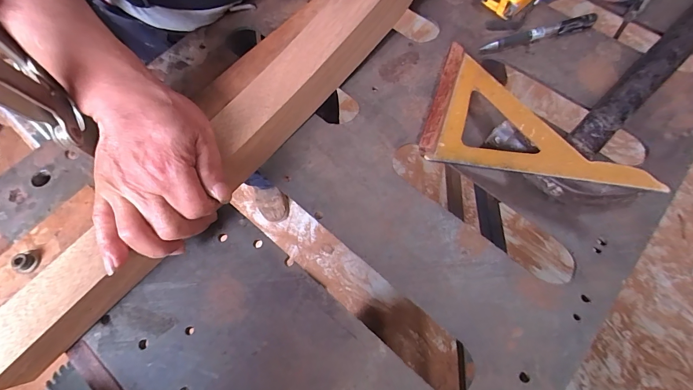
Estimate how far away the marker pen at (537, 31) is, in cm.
39.6
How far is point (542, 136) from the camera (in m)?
0.295
